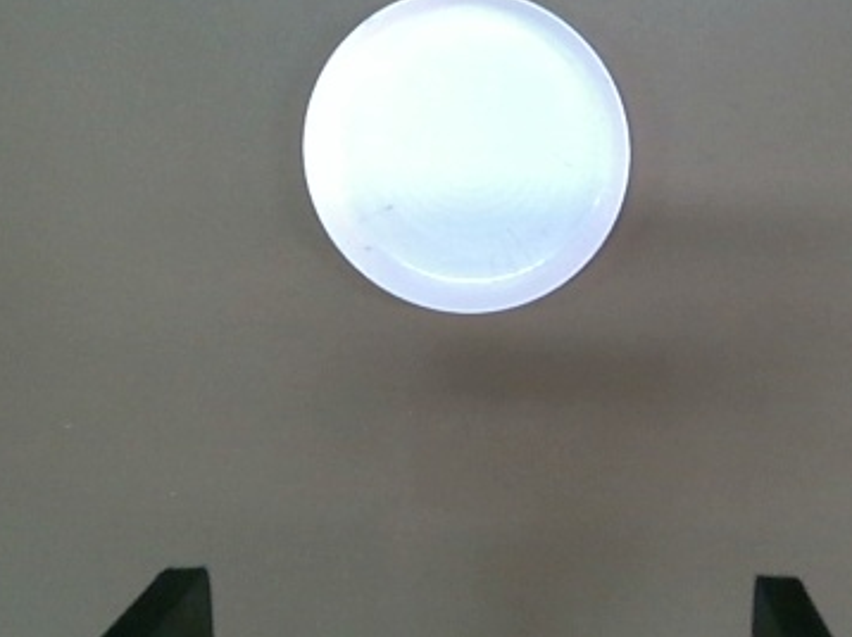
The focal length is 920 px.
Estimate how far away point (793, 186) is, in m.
0.542
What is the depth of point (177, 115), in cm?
53.8
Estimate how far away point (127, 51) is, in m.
0.529
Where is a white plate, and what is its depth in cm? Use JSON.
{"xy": [467, 134], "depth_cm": 53.7}
